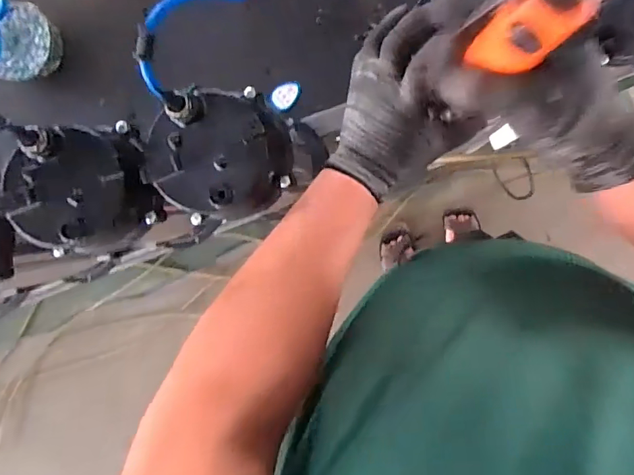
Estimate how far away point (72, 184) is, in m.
0.41
